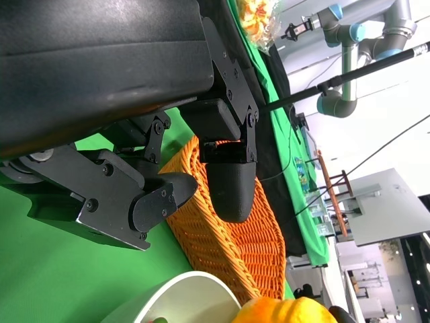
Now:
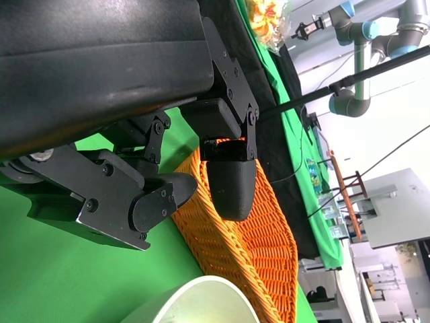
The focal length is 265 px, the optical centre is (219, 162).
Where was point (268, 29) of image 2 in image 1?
[258, 28]
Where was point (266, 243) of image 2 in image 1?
[254, 239]
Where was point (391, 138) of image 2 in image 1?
[376, 139]
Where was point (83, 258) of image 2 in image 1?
[72, 251]
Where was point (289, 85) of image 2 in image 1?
[279, 84]
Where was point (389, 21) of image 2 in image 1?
[375, 25]
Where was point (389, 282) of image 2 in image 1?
[372, 280]
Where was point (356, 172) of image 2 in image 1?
[342, 171]
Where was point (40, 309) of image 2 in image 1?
[27, 302]
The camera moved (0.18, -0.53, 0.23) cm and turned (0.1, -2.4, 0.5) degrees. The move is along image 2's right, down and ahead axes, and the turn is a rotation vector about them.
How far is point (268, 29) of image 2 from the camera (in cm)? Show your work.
Match in image 1: (258, 28)
Lens distortion: small
Without the rotation = (258, 28) rotated by (-0.1, 2.4, -0.5) degrees = (268, 27)
Disparity in y = 27 - 29 = -2 px, too small to triangulate
Estimated depth ≈ 77.9 cm
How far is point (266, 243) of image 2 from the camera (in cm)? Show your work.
Match in image 1: (254, 239)
Lens distortion: small
Without the rotation = (254, 239) rotated by (-0.1, 2.4, -0.5) degrees = (266, 240)
Disparity in y = 240 - 243 = -3 px, too small to triangulate
Estimated depth ≈ 47.2 cm
